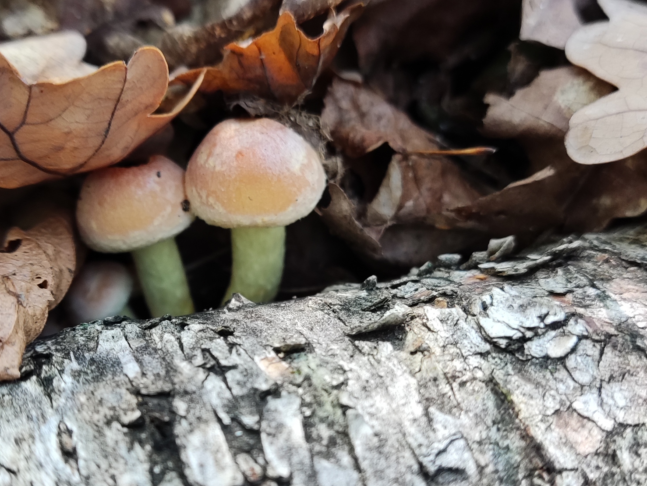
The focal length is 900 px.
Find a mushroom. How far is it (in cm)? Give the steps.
Location: (255, 196)
Opposite edges: (252, 120), (257, 299)
Apparent span = √((257 − 252)² + (299 − 120)²) = 179 px
Real span ≈ 3.7 cm
Depth = focal length × real span / apparent span = 900 × 3.7 / 179 = 18.6 cm
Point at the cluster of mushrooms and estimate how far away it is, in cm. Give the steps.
Location: (207, 191)
Opposite edges: (71, 291), (317, 157)
Apparent span = √((317 − 71)² + (291 − 157)²) = 280 px
Real span ≈ 5.9 cm
Depth = focal length × real span / apparent span = 900 × 5.9 / 280 = 19.0 cm
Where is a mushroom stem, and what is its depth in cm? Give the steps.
Location: (163, 279)
Opposite edges: (151, 244), (176, 314)
Apparent span = √((176 − 151)² + (314 − 244)²) = 74 px
Real span ≈ 1.7 cm
Depth = focal length × real span / apparent span = 900 × 1.7 / 74 = 20.7 cm
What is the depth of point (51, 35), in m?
0.199
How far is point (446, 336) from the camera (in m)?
0.150
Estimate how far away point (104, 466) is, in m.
0.135
